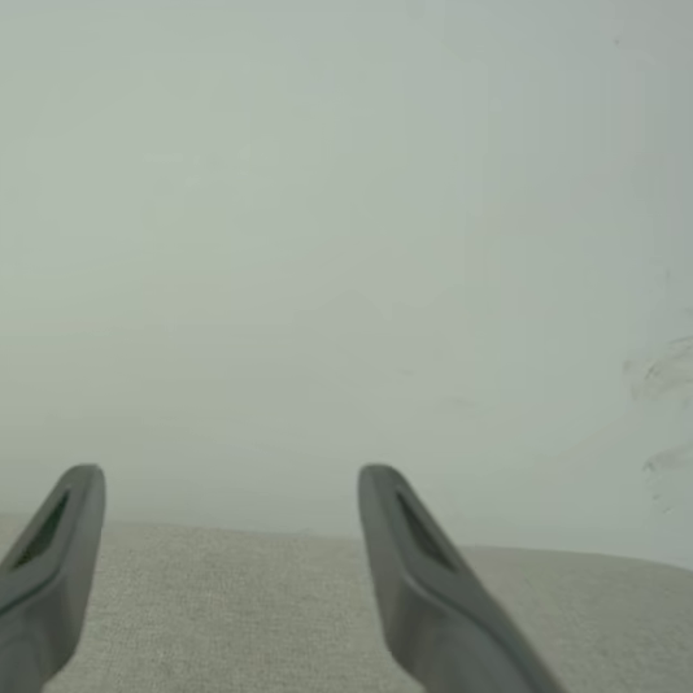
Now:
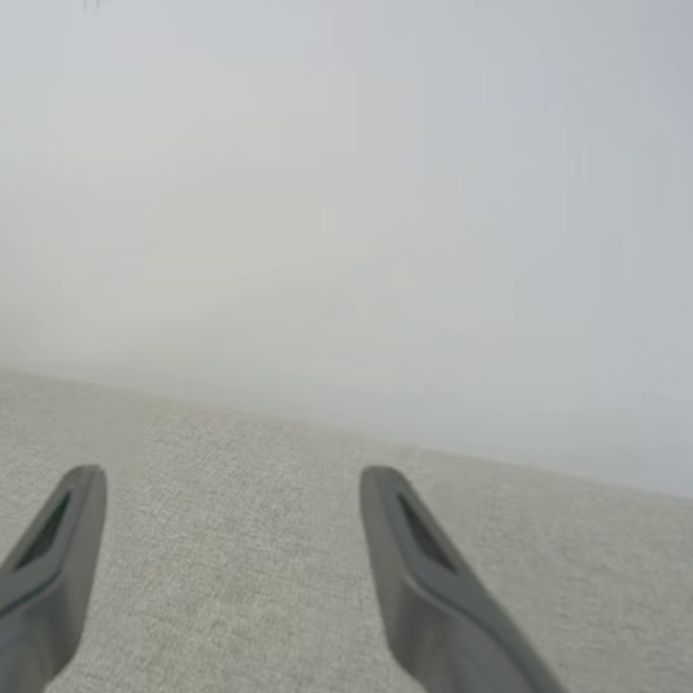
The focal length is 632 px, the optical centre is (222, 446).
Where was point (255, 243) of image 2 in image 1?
[68, 378]
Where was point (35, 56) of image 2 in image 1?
out of view
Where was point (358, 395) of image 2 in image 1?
[169, 491]
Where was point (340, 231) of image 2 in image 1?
[134, 365]
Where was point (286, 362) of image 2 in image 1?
[106, 471]
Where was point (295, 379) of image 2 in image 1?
[116, 484]
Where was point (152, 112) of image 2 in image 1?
out of view
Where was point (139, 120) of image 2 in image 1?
out of view
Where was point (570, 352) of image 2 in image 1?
[318, 440]
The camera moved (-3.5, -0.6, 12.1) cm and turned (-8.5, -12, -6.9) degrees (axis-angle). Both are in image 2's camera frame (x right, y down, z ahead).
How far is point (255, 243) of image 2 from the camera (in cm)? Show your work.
In image 1: (68, 378)
Lens distortion: small
Corrected for the turn = (68, 378) rotated by (8.5, 12, 6.9) degrees = (216, 274)
Parallax in x = 216 - 255 = -39 px
Pixels from centre = 216 - 222 = -6 px
Depth = (focal length × move right - pixels from centre × move ahead) / parallax = (632 × (-3.5) - (-6) × 12.1) / (-39) = (-2212 - (-72.6)) / (-39) = -2139.4 / (-39) = 54.9 cm
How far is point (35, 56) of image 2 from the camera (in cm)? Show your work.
In image 1: out of view, so can't triangulate
Estimated depth ≈ 54.0 cm
